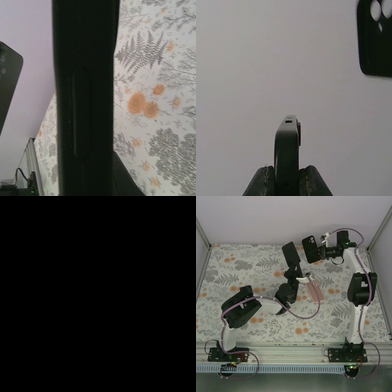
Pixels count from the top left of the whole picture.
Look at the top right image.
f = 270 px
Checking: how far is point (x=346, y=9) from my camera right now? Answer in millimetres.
422 millimetres
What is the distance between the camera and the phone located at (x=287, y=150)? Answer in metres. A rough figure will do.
0.09 metres
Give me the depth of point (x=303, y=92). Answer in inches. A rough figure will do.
18 inches
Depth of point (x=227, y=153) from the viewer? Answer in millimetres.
506 millimetres
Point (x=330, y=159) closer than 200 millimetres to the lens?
No
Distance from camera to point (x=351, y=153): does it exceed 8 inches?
Yes
